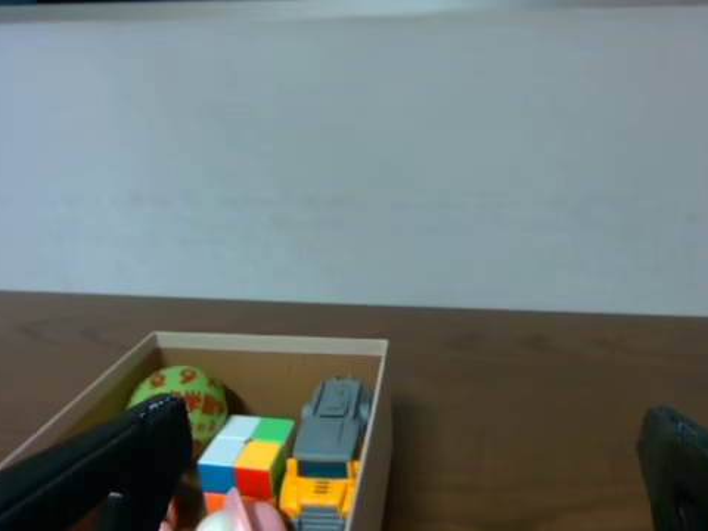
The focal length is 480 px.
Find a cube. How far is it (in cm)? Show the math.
Location: (261, 459)
Edge pixels: (234, 462), (282, 474)
Size in the image = sqrt((282 - 234)^2 + (474 - 462)^2) = 49 px
Real size ≈ 3.1 cm
Distance = focal length * real size / size in the image = 480 * 3.1 / 49 = 30.4 cm
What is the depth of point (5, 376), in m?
0.492
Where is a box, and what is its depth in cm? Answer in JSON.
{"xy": [269, 368], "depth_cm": 36.6}
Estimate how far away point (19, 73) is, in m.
0.572
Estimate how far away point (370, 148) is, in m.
0.556
